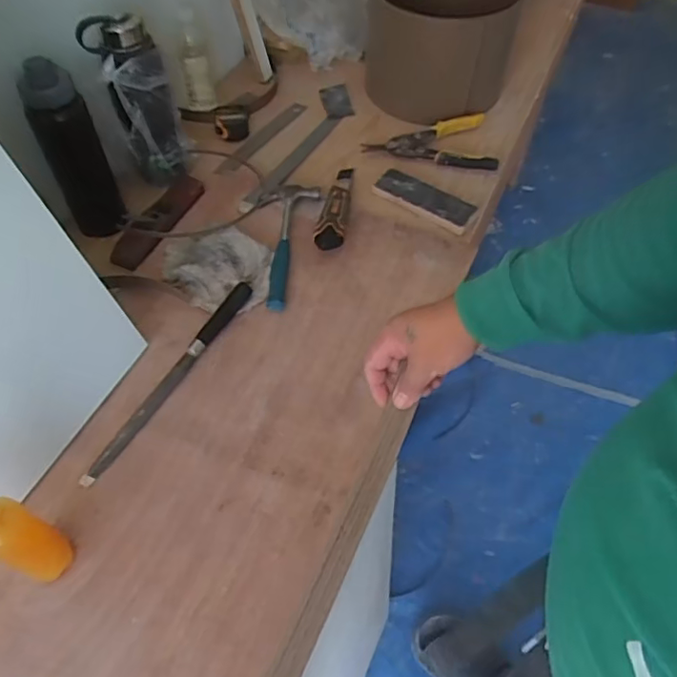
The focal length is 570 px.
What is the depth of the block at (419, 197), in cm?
94.2
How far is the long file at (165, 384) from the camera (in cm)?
74.5
